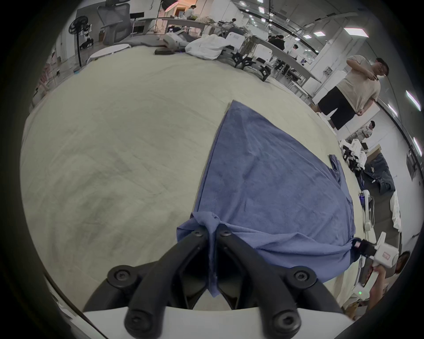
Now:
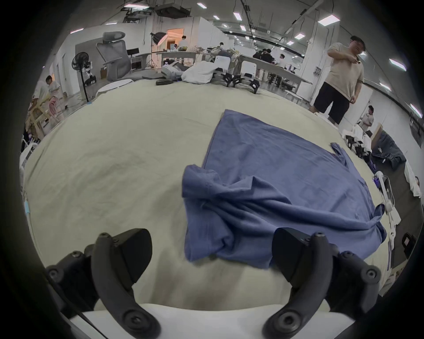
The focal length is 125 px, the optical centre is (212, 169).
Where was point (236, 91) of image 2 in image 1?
[244, 75]
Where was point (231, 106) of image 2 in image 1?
[238, 95]
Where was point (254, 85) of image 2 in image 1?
[264, 72]
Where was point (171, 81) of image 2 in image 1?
[172, 52]
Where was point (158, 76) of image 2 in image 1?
[158, 43]
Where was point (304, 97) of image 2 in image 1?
[308, 92]
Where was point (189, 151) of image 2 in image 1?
[187, 159]
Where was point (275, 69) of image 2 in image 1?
[287, 58]
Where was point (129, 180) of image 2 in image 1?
[115, 197]
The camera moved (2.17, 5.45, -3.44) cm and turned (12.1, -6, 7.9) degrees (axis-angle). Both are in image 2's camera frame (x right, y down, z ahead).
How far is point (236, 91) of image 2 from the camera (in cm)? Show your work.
In image 1: (244, 75)
Lens distortion: too large to triangulate
Estimated depth ~ 52.7 cm
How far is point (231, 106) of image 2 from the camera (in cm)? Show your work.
In image 1: (238, 95)
Lens distortion: too large to triangulate
Estimated depth ~ 36.3 cm
